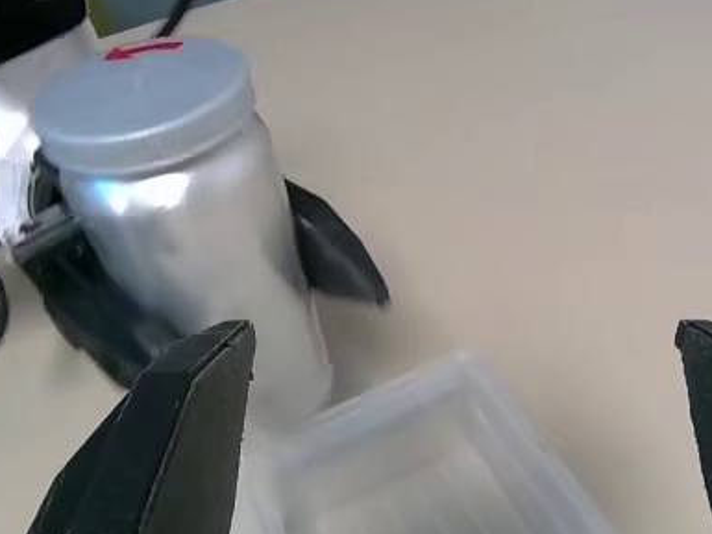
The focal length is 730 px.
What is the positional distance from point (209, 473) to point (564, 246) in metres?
0.315

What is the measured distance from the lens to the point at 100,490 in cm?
8.0

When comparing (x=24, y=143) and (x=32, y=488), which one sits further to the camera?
(x=32, y=488)

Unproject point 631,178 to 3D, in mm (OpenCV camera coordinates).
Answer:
(160, -52, 417)

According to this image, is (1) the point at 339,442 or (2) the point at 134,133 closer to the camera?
(2) the point at 134,133

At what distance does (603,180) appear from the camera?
42.1 cm

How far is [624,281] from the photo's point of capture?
0.353 meters

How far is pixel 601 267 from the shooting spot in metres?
0.365

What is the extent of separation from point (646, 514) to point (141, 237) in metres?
0.198

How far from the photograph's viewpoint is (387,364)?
339 millimetres

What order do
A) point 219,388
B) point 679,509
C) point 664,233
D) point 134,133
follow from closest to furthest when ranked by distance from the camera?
1. point 219,388
2. point 134,133
3. point 679,509
4. point 664,233

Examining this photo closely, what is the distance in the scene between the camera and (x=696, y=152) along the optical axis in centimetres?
42.5

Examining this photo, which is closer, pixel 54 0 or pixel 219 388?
pixel 219 388

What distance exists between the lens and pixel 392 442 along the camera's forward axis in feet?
0.970

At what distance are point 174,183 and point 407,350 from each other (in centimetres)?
18.4

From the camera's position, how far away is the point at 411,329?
35.7 cm

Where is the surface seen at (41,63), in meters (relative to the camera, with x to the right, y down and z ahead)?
(-0.092, -0.059, 0.222)

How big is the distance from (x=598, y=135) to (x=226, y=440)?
40.7 centimetres

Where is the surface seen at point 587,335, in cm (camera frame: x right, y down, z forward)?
(10.7, 3.2, 33.1)

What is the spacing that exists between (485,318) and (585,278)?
0.057m

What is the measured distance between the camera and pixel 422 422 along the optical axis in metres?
0.300

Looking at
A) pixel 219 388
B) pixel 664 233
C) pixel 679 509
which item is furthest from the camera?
pixel 664 233

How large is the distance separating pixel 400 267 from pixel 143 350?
205 millimetres
